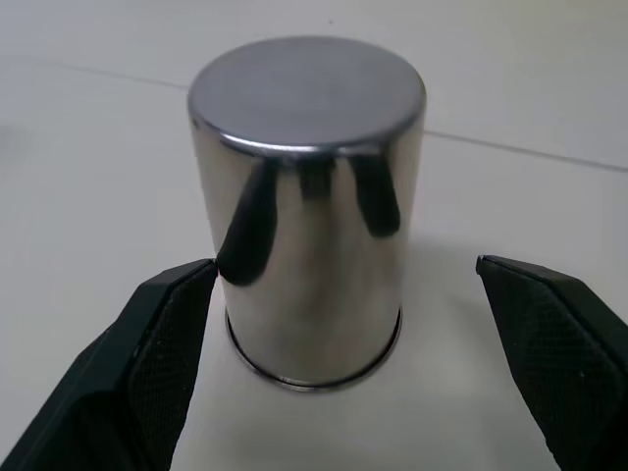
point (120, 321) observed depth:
66 mm
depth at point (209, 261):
101 mm
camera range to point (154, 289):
74 mm
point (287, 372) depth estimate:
120 mm
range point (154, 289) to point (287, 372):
61 mm
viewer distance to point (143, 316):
67 mm
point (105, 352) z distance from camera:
60 mm
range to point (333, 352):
114 mm
